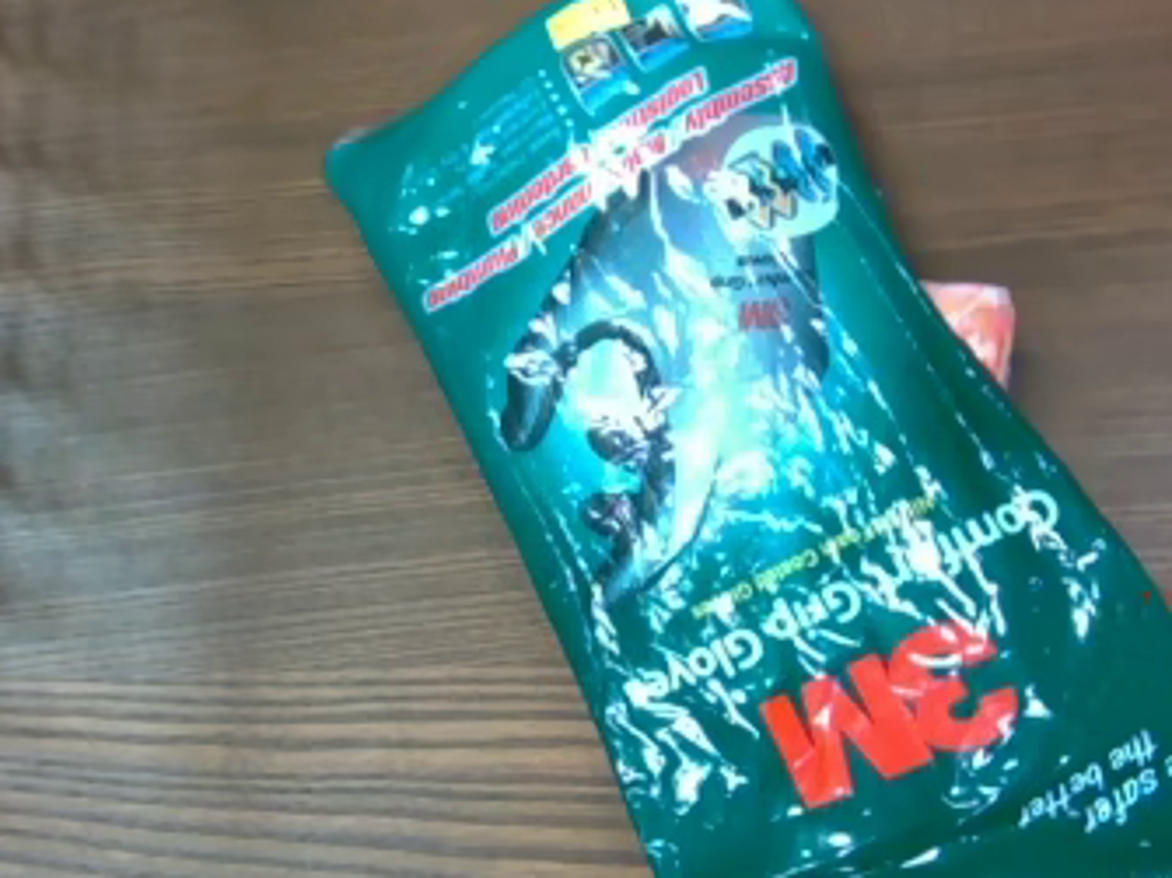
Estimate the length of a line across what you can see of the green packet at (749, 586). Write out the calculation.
Real size ≈ 12.7 cm
Endpoints: (584, 690), (1020, 417)
Size in pixels = √((1020 - 584)² + (690 - 417)²) = 514 px
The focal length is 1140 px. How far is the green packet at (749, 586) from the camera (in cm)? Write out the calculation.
Distance = focal length · real size / size in pixels = 1140 · 12.7 / 514 = 28.2 cm
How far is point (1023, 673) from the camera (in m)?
0.263
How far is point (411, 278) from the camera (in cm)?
33.6
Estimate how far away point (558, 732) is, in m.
0.325
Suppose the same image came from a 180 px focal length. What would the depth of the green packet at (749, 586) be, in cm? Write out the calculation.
Distance = focal length · real size / size in pixels = 180 · 12.7 / 514 = 4.4 cm
